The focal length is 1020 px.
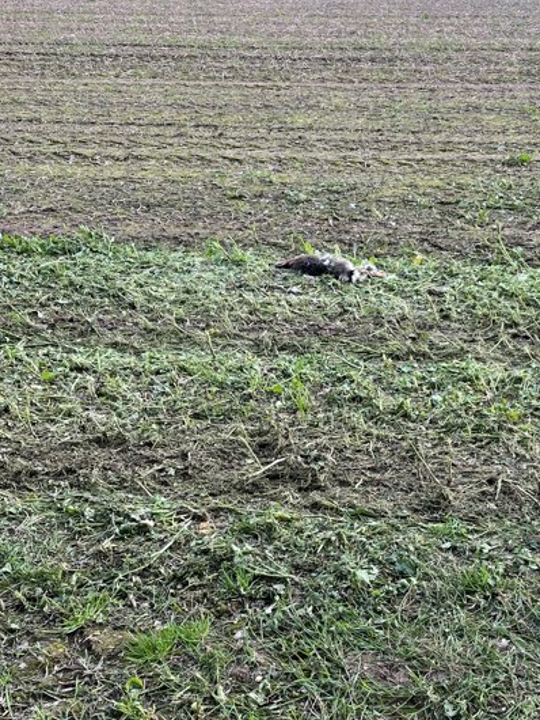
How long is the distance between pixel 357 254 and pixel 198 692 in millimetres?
4087

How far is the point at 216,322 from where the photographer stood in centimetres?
574

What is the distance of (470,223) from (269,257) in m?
1.54

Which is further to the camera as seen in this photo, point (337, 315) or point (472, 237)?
point (472, 237)

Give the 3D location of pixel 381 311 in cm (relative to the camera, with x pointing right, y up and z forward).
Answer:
(64, 27, 576)

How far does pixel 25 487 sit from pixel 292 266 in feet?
8.91

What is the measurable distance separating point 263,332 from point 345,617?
2.46 m

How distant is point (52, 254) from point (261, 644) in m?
4.14

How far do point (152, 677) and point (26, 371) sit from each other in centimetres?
243

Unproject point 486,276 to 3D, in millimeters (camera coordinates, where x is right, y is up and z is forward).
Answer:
(1331, 512, 6214)

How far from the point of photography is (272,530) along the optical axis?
12.8ft

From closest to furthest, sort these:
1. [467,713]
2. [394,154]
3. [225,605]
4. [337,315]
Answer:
[467,713] → [225,605] → [337,315] → [394,154]

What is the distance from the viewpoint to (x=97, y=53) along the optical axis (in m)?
15.4

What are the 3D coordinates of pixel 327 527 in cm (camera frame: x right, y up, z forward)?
(22, -65, 388)

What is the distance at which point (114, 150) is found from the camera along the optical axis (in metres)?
9.68

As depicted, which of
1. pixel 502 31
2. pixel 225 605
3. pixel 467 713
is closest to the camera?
pixel 467 713

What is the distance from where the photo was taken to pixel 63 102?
11841 mm

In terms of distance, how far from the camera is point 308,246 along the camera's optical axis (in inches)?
270

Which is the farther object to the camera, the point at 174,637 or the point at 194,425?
the point at 194,425

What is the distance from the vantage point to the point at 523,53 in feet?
49.0

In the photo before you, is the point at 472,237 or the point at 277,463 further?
the point at 472,237

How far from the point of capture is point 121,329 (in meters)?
5.73

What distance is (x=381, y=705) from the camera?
118 inches
